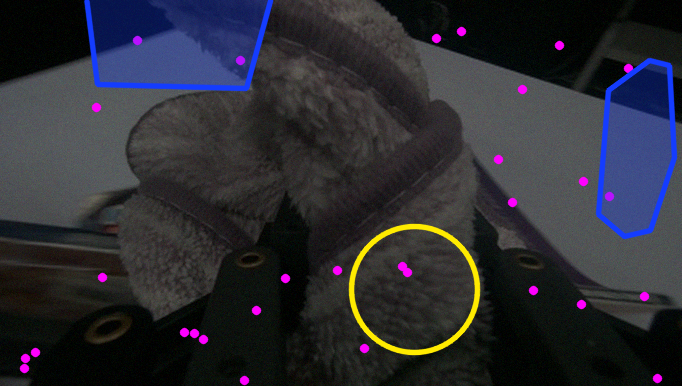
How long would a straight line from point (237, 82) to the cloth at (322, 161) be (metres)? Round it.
~0.30 m

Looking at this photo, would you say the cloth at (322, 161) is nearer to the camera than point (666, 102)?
yes

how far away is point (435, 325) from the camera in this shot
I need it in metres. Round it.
~0.07 m

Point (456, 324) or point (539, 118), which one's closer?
point (456, 324)

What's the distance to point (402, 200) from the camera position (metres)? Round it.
~0.07 m

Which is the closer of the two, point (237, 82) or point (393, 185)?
point (393, 185)

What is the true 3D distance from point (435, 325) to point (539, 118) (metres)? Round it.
~0.32 m

